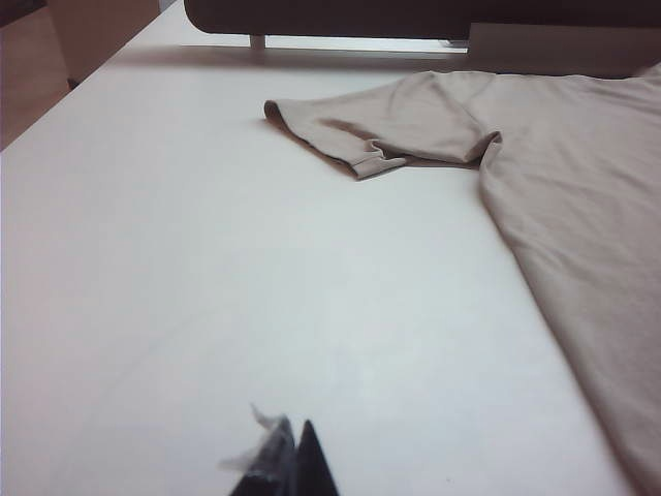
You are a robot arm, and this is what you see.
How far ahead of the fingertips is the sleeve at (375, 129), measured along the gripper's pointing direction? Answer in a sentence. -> Counting only the direction the gripper points, the sleeve at (375, 129) is ahead of the jaw tips by 439 millimetres.
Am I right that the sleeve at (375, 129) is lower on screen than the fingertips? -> No.
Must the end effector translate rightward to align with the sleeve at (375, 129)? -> yes
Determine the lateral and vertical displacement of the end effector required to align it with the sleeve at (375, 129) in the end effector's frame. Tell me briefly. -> It's 44 millimetres right and 52 millimetres down.
